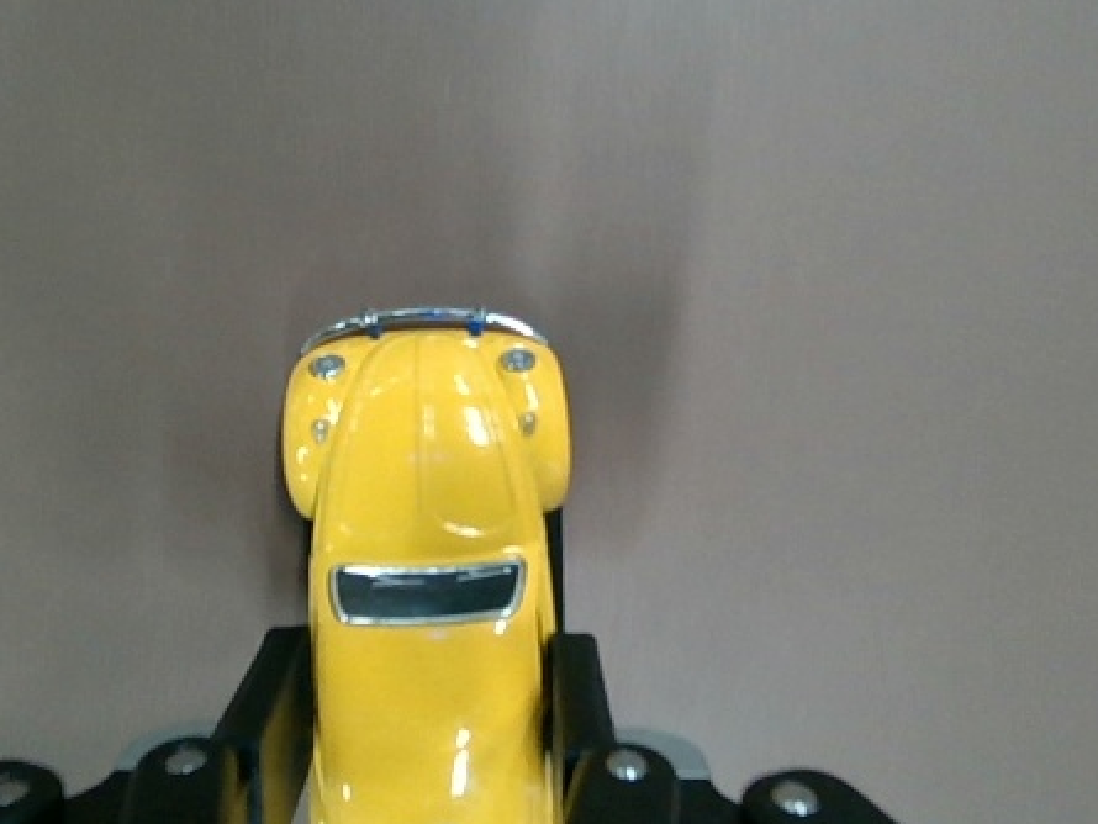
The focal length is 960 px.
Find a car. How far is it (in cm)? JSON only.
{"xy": [425, 428], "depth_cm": 14.7}
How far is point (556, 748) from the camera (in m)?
0.135
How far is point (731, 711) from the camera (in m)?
0.180
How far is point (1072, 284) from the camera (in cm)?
17.5
